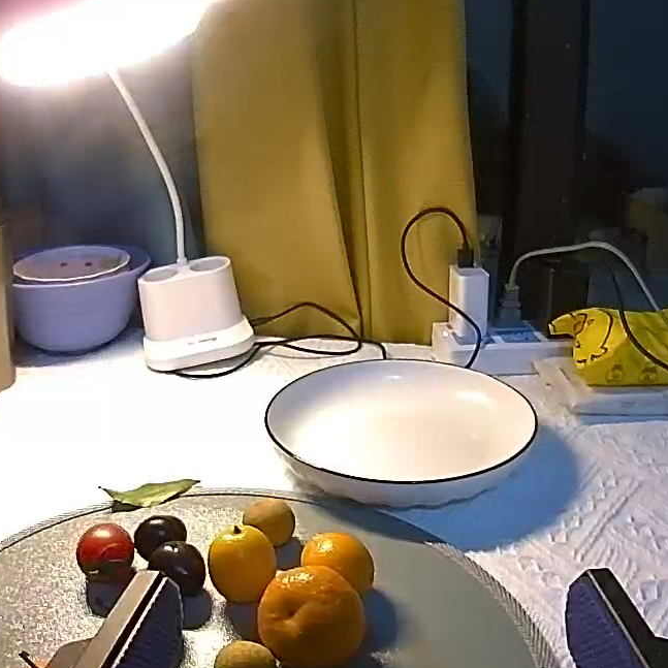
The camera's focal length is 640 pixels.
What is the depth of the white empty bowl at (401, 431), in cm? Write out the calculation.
Actual size ≈ 17.3 cm
Edge pixels: (267, 433), (536, 433)
Size in the image = 536 - 267 = 269 px
Distance from the camera = focal length * actual size / size in the image = 640 * 17.3 / 269 = 41.2 cm
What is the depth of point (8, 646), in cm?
24.9
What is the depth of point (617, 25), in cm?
51.0
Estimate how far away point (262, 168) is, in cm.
54.3
